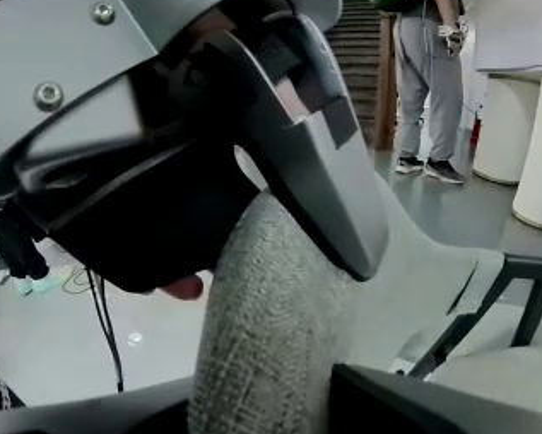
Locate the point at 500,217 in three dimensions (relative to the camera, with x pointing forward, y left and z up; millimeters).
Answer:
(999, -1129, 19)

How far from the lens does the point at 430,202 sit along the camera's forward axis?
1235 millimetres

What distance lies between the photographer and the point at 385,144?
2.156 m

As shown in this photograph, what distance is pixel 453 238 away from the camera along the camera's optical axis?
0.918 metres

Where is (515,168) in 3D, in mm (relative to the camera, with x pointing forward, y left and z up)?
(1275, -1599, 365)

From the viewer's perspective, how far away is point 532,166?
0.864 meters

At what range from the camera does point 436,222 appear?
1.044 metres

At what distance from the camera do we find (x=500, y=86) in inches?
46.40

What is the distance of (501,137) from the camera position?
1.266 metres

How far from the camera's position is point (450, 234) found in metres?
0.948

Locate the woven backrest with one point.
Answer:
(267,359)

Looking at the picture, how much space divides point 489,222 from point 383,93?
1473mm
